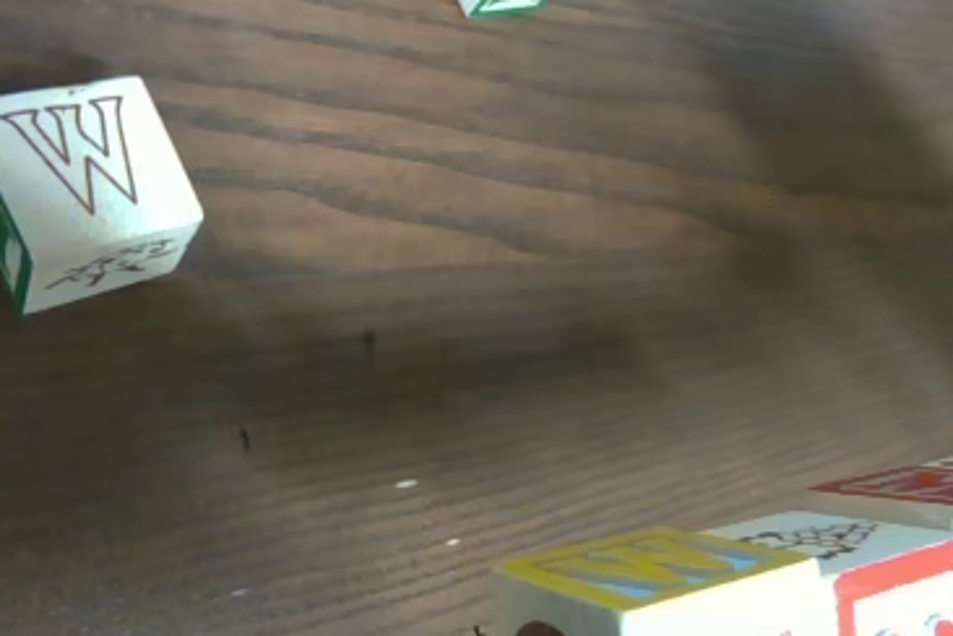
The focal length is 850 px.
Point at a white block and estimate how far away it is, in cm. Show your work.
Position in the image: (74, 175)
Edges: (50, 88), (108, 288)
Span in the image = sqrt((108 - 50)^2 + (288 - 88)^2) = 208 px
Real span ≈ 3.7 cm
Distance from the camera = focal length * real span / span in the image = 850 * 3.7 / 208 = 15.1 cm
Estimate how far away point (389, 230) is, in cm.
21.0
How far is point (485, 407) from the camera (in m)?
0.214
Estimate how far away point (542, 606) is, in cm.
9.0
